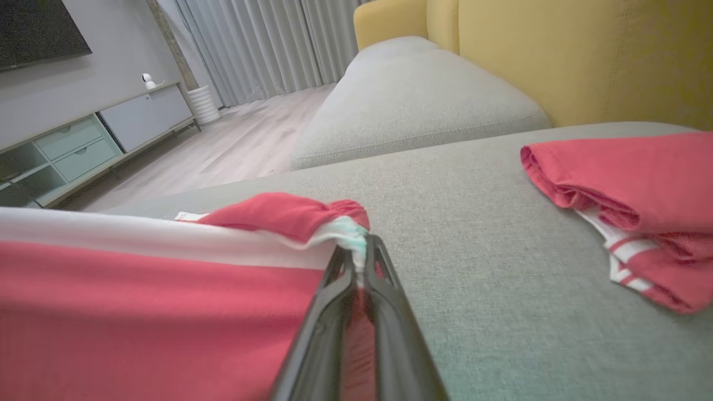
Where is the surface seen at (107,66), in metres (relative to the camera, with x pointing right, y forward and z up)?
(-2.071, 2.166, 1.297)

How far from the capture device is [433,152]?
363mm

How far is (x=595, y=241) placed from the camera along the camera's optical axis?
0.184 meters

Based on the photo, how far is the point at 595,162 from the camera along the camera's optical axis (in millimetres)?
216

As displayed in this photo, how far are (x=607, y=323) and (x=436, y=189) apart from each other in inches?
6.56

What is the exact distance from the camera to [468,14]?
1.060 meters

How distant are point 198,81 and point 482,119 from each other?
3.583m

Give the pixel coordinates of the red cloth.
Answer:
(139,301)

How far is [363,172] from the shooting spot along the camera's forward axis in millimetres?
349

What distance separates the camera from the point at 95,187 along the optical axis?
2.029 meters

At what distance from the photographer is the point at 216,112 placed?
9.957 ft

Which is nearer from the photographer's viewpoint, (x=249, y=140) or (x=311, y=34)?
(x=249, y=140)

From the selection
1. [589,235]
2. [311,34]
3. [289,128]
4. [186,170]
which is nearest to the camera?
[589,235]

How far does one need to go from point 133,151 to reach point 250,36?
2.051 m

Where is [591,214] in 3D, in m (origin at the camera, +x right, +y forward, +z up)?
(0.169, 0.193, 0.006)

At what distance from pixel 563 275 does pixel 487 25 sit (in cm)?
98.9

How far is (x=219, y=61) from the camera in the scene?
3.346m

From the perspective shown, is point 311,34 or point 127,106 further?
point 311,34
